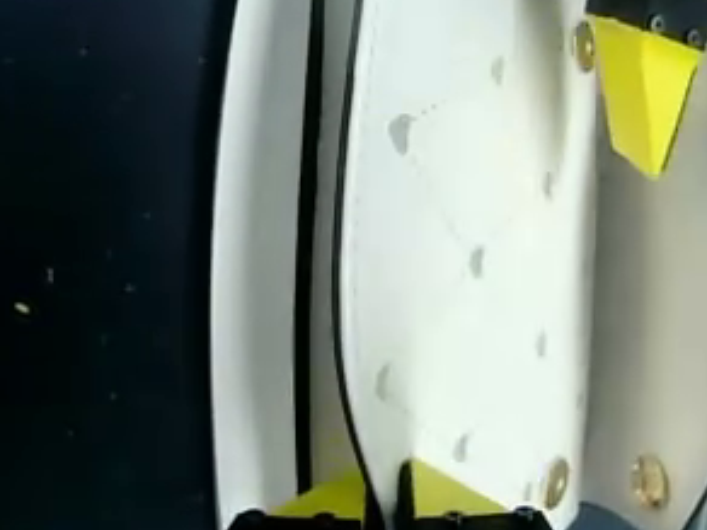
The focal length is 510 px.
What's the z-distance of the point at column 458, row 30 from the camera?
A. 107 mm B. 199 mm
A.

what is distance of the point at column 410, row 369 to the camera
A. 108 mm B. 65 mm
A.

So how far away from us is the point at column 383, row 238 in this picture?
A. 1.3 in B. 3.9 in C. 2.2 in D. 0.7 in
B.

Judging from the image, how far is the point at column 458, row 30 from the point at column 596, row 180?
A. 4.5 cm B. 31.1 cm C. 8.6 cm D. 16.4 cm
C.

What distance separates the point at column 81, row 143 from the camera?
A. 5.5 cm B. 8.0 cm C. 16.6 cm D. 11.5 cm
D.

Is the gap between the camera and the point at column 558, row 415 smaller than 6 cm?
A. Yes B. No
B.

